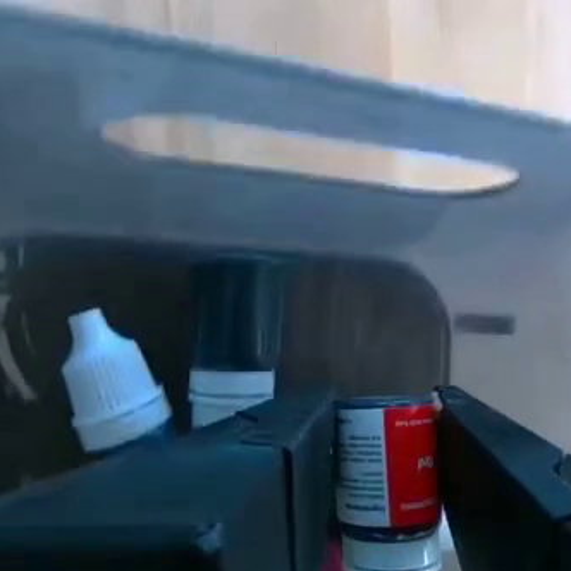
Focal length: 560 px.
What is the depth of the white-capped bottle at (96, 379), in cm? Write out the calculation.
Physical span ~ 1.6 cm
Opposite edges: (67, 389), (147, 363)
Span in the image = sqrt((147 - 67)**2 + (389 - 363)**2) = 84 px
Depth = focal length * physical span / span in the image = 560 * 1.6 / 84 = 10.7 cm
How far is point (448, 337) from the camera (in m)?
0.153
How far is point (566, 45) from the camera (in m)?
0.167
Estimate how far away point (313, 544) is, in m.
0.077
